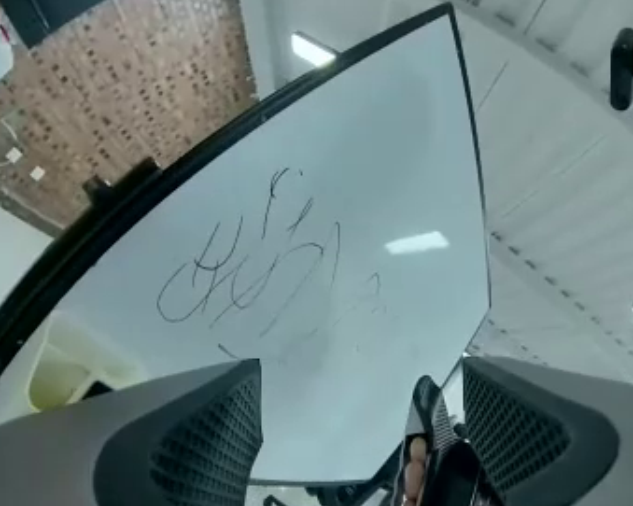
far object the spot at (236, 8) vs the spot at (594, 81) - the spot at (236, 8)
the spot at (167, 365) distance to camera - 12.6 inches
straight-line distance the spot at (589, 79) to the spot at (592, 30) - 10.9 inches
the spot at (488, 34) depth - 41.4 inches
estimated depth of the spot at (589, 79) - 35.8 inches
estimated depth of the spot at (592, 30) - 28.3 inches
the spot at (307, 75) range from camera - 11.7 inches
